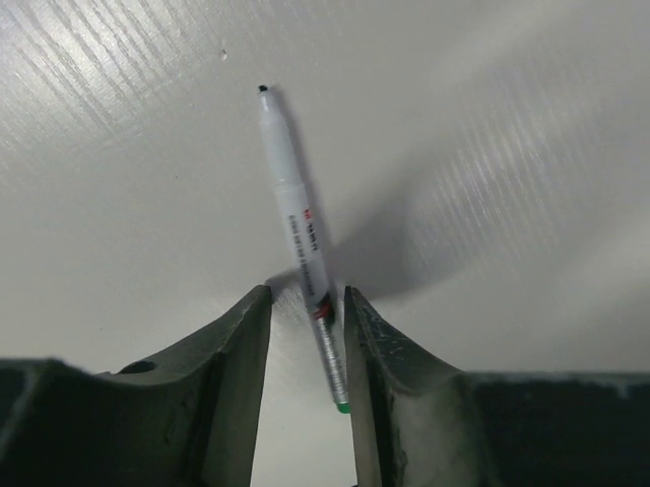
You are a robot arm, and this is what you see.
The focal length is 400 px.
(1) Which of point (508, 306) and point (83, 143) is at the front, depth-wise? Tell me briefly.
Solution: Point (83, 143) is closer.
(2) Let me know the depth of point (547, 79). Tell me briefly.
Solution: Roughly 0.113 m from the viewpoint.
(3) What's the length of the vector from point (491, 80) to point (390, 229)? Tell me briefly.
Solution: Looks like 0.054 m.
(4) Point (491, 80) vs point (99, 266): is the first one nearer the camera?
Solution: Yes.
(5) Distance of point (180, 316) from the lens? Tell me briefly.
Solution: About 0.156 m from the camera.
